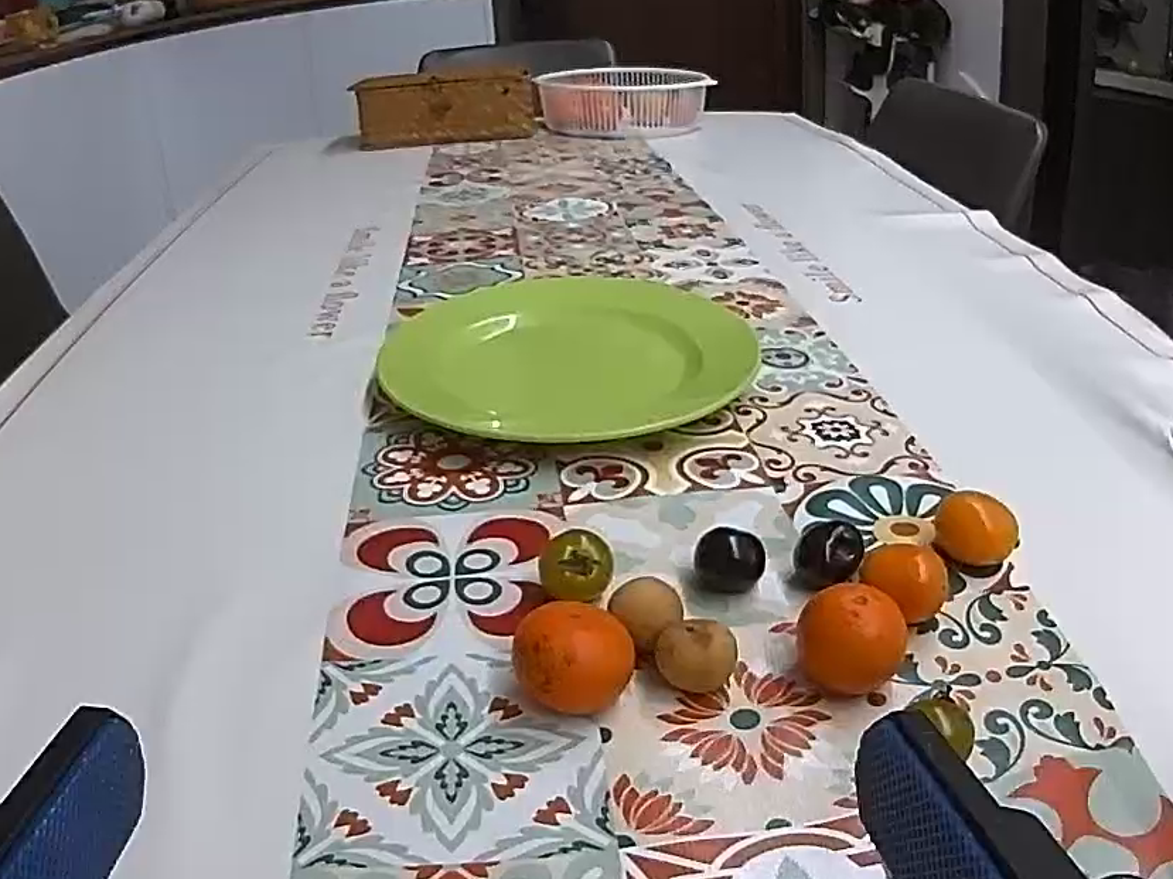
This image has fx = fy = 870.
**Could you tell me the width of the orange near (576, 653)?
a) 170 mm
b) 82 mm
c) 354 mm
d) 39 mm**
d

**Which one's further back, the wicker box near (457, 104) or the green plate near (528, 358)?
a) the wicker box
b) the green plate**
a

